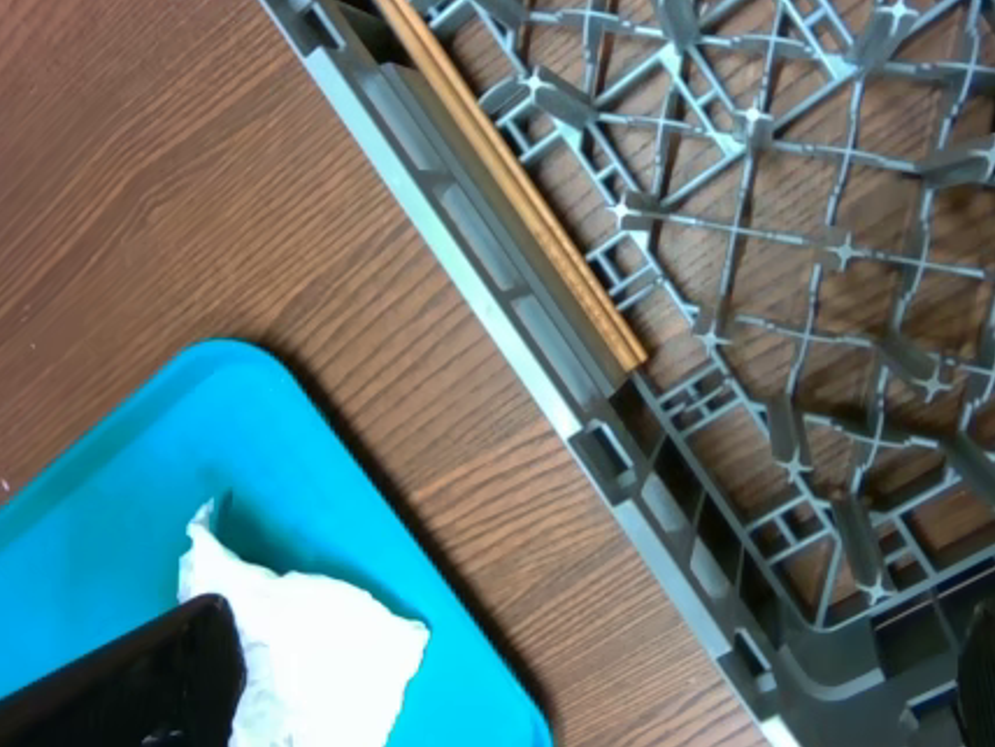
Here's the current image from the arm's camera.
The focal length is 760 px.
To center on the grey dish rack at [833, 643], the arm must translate right.
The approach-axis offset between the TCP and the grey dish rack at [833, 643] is 7 inches.
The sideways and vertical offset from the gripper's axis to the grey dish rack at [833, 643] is 4 inches to the right and 7 inches down.
